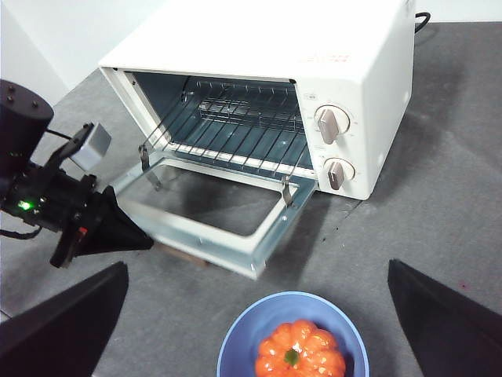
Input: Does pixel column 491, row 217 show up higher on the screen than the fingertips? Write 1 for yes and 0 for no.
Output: 1
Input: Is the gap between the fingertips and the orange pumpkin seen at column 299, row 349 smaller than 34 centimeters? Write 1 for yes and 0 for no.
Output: 1
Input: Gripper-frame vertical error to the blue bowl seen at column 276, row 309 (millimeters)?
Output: 179 millimeters down
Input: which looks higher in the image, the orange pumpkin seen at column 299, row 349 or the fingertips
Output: the fingertips
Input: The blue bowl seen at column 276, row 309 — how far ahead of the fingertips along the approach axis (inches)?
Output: approx. 7.6 inches
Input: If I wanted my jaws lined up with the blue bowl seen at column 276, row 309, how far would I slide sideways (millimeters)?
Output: 19 millimeters right
